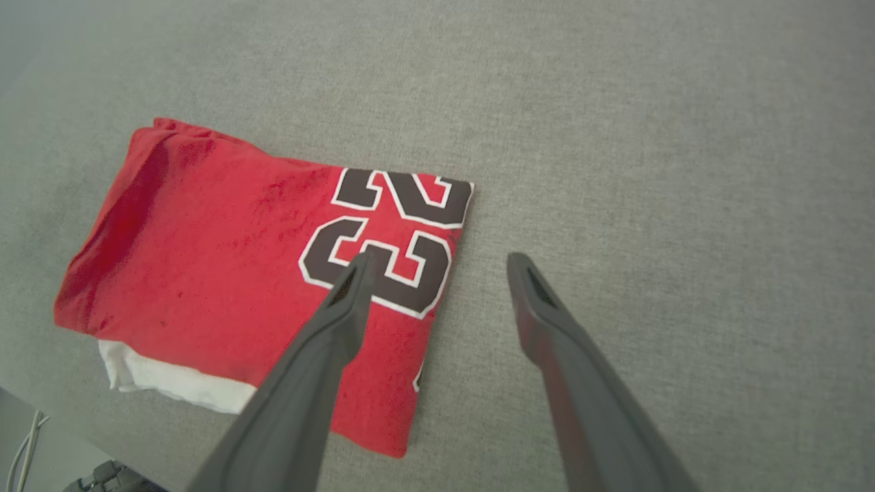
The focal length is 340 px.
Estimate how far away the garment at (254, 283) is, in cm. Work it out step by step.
Physical size ≈ 14.9 cm
Edge pixels: (223, 410), (286, 159)
Size in pixels = sqrt((286 - 223)^2 + (410 - 159)^2) = 259 px
Distance = focal length * physical size / size in pixels = 340 * 14.9 / 259 = 19.6 cm
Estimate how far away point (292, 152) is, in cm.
24.2
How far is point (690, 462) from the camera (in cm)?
14.8
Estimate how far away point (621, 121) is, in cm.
20.9
